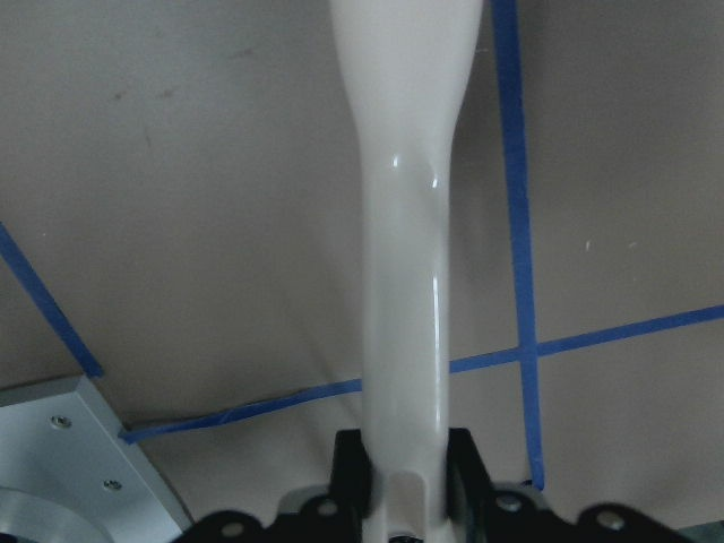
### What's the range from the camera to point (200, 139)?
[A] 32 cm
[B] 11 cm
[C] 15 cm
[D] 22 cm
D

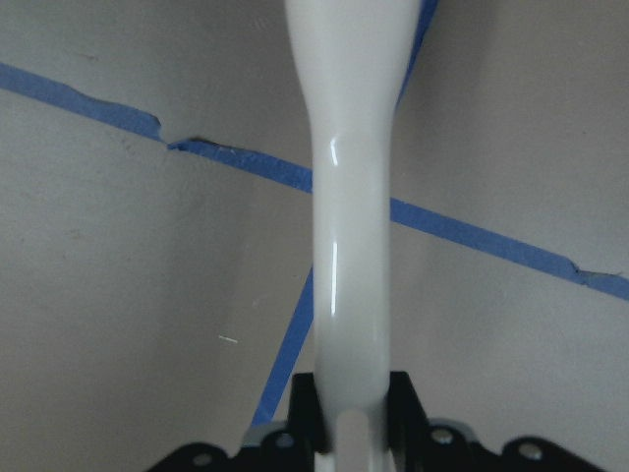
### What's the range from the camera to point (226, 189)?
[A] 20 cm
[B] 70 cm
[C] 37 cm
A

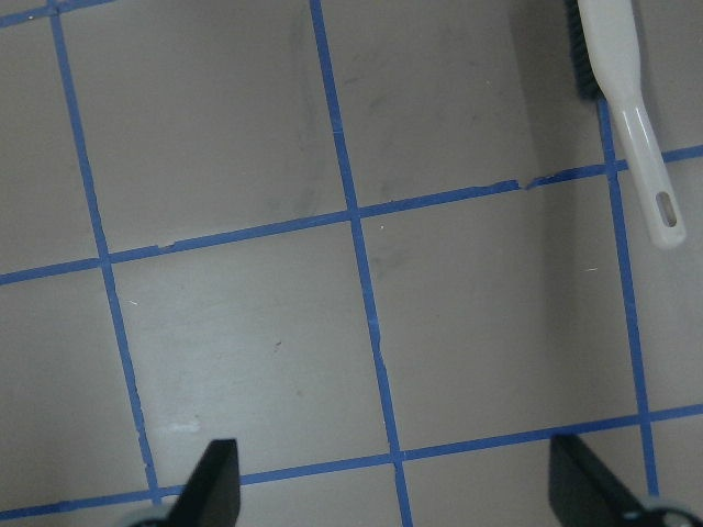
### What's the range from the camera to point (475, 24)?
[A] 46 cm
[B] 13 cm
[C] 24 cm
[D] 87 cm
A

